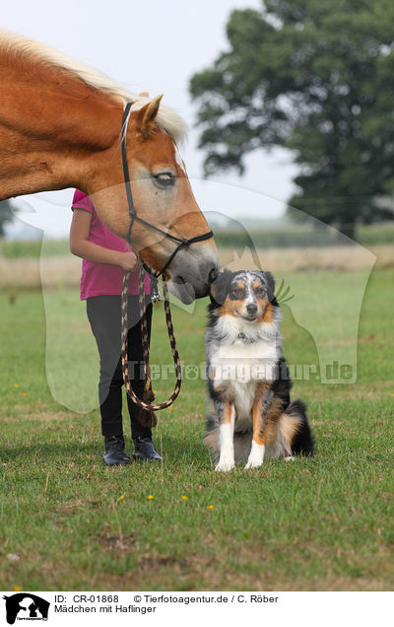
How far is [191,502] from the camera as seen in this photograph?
422 cm

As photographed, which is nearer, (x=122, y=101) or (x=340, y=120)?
(x=122, y=101)

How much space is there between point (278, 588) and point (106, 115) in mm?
2969

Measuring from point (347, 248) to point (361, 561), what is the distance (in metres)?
7.28

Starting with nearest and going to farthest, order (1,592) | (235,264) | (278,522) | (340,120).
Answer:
(1,592) < (278,522) < (235,264) < (340,120)

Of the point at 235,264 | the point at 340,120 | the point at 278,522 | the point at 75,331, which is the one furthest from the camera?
the point at 340,120

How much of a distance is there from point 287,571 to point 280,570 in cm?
3

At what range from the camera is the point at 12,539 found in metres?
3.69

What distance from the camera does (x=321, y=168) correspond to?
45.1 meters

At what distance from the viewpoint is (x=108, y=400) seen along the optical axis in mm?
5504

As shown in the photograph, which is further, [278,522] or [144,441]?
[144,441]

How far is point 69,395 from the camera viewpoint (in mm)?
6367

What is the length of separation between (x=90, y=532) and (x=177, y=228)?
75.3 inches

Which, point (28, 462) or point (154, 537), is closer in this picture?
point (154, 537)

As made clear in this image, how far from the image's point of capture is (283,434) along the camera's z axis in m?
5.26

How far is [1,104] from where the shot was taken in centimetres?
438

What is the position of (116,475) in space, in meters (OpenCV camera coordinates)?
(-0.58, 1.18, 4.98)

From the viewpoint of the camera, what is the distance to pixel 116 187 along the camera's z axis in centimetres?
442

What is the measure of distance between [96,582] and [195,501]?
3.78 feet

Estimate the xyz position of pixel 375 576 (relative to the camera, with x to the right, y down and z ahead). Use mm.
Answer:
(837, 1228, 3201)

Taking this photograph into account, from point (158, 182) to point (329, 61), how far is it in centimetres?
4353

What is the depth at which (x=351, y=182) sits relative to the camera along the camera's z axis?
144ft

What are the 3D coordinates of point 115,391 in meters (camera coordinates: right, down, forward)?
(-0.66, 0.63, 5.53)
